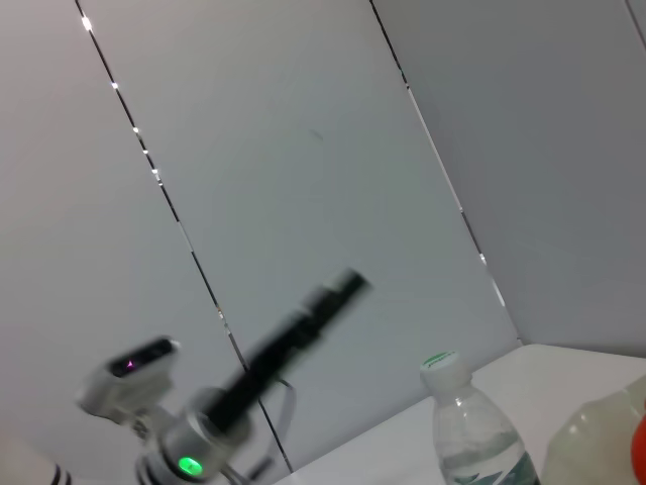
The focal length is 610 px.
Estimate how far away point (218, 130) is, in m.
0.874
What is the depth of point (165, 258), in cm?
85.1
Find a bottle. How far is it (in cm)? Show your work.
Pixel: (478, 444)
Endpoints: (434, 439), (503, 413)
Span in pixels = sqrt((503 - 434)^2 + (439 - 413)^2) = 74 px
Physical span ≈ 5.0 cm
Depth = focal length * physical span / span in pixels = 610 * 5.0 / 74 = 41.2 cm
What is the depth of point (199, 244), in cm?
86.3
